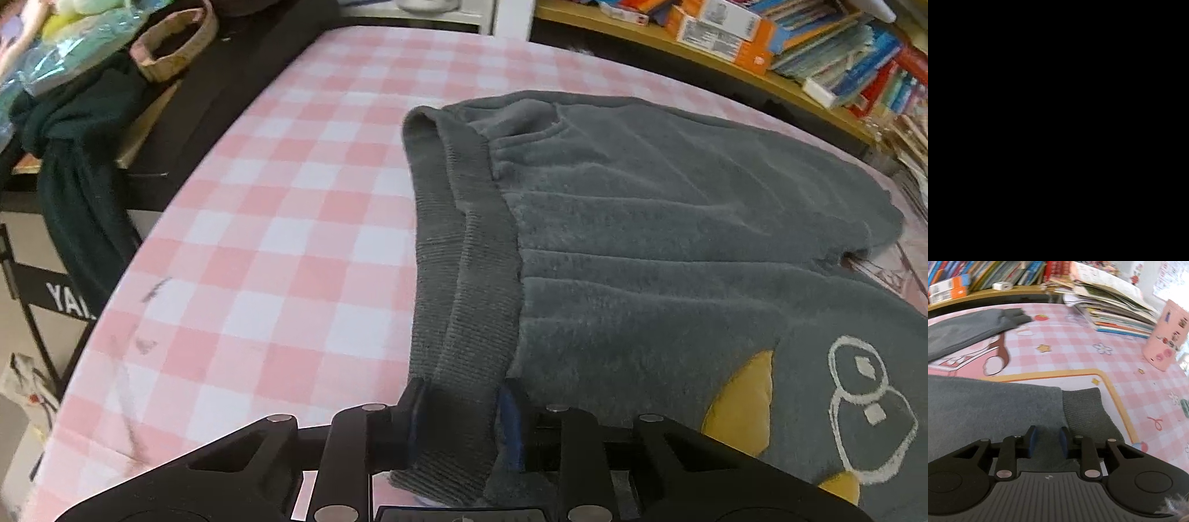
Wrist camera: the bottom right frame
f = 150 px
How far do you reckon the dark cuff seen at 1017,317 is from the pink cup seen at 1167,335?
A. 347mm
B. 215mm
A
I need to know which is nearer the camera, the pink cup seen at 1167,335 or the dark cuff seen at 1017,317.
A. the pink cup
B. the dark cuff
A
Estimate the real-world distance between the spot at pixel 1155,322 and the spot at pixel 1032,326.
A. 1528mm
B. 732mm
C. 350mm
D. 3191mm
C
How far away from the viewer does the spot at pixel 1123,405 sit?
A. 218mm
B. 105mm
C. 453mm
A
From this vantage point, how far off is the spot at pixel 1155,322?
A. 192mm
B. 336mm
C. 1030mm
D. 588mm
B
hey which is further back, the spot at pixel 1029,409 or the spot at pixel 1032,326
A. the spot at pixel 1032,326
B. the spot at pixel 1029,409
A
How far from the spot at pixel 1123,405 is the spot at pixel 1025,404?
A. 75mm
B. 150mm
B
